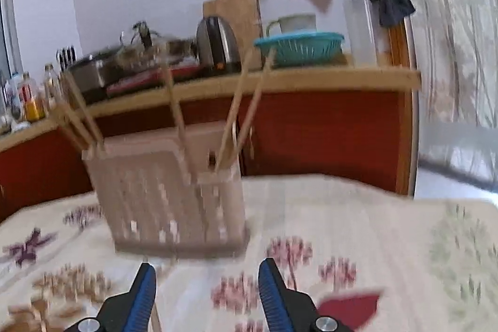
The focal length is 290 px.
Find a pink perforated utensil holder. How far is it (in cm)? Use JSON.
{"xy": [152, 202], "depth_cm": 32.0}
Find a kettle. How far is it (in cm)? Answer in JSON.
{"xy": [217, 52], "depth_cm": 86.3}
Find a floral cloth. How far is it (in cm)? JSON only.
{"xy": [444, 272], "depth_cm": 21.9}
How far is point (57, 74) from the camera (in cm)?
119.6
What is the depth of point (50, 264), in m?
0.38
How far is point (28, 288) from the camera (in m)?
0.33
